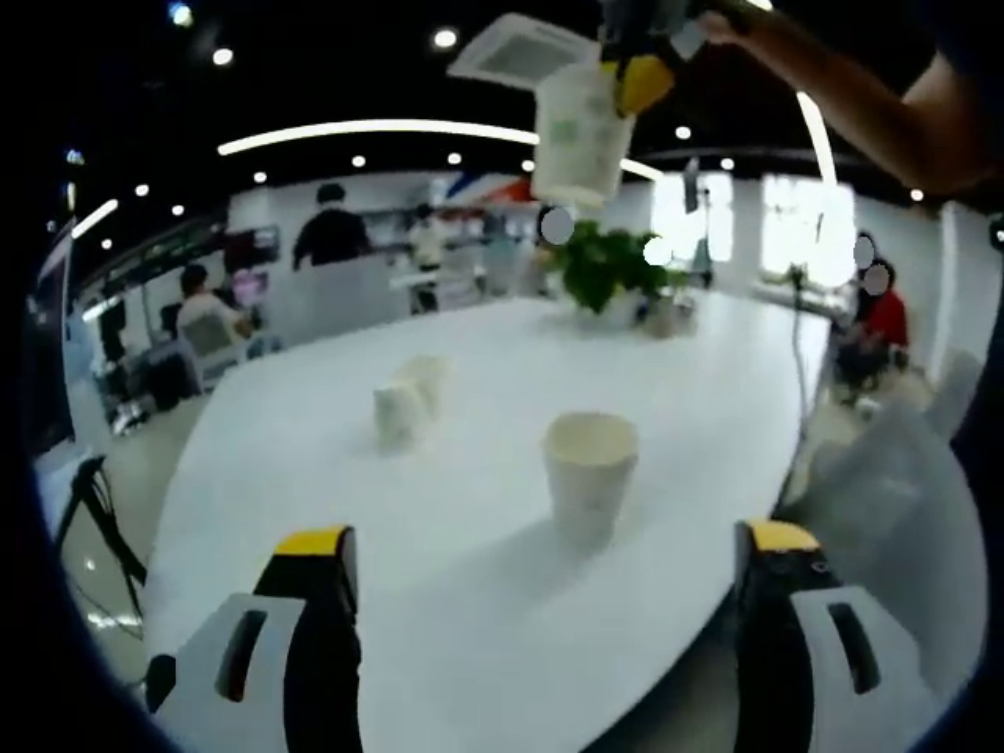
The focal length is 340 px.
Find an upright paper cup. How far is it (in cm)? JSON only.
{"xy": [590, 472], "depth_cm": 21.6}
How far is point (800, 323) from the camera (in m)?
1.107
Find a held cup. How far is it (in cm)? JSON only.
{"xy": [579, 134], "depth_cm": 15.2}
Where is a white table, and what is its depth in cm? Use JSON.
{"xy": [314, 471], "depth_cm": 34.1}
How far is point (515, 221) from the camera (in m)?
5.511
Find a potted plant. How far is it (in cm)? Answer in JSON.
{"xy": [609, 272], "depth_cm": 79.1}
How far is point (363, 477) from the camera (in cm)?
33.8
